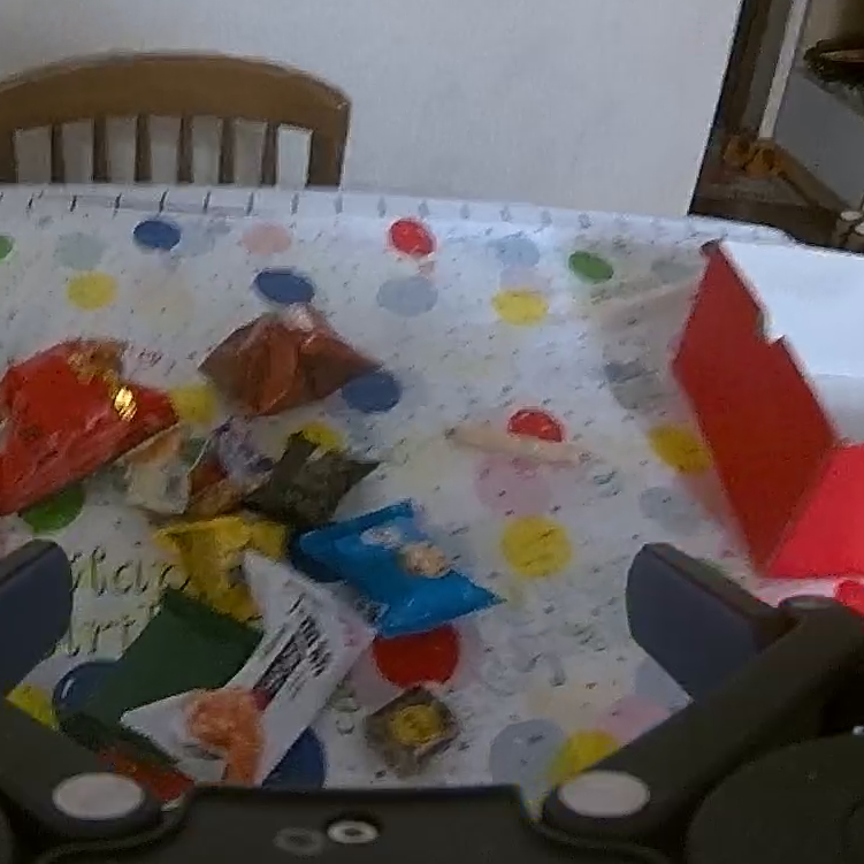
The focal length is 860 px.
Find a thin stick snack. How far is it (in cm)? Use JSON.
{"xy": [515, 443], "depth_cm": 51.7}
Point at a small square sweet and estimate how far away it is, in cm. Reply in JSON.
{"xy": [410, 726], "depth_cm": 33.3}
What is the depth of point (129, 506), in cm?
45.0
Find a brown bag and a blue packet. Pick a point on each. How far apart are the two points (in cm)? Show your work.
Brown bag: at (285, 359), depth ≈ 50.1 cm
Blue packet: at (400, 567), depth ≈ 39.2 cm
Difference across the image ≈ 11.4 cm
Depth difference = 50.1 − 39.2 = 10.9 cm
Total distance = √(difference across the image² + depth difference²) = √(11.4² + 10.9²) = 15.8 cm
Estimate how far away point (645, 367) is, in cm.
59.5
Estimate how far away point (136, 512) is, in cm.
44.7
